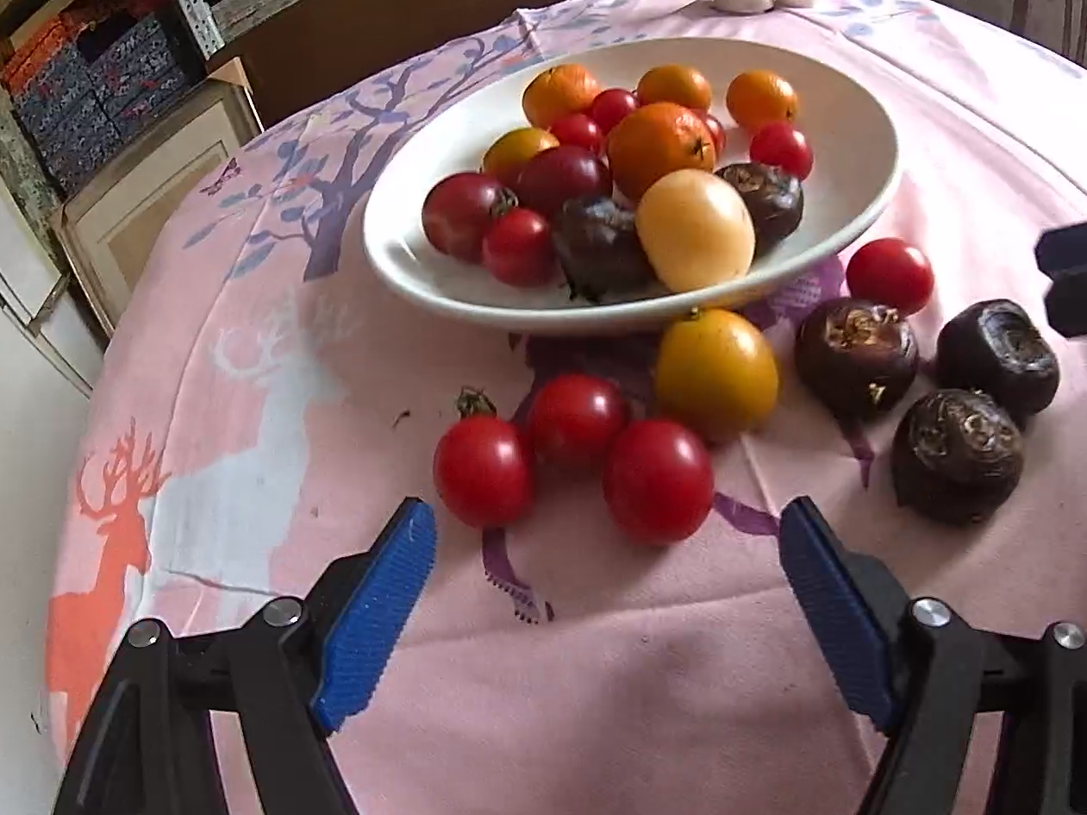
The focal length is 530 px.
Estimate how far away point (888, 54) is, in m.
0.33
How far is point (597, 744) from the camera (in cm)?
10.9
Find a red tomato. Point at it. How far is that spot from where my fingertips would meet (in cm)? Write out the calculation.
Where the fingertips would meet: pixel (605, 507), depth ~ 13.1 cm
Red tomato: pixel (659, 476), depth ~ 12.8 cm
Forward = object depth - fingertip depth = 12.8 - 13.1 = -0.3 cm
Right of the fingertips ~ 1.3 cm
Down from the fingertips ~ -0.8 cm
Straight-line distance = sqrt(forward**2 + right**2 + down**2) = sqrt((-0.3)**2 + 1.3**2 + (-0.8)**2) = 1.6 cm
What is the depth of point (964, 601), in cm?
10.9
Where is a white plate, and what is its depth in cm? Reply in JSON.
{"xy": [855, 176], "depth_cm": 20.5}
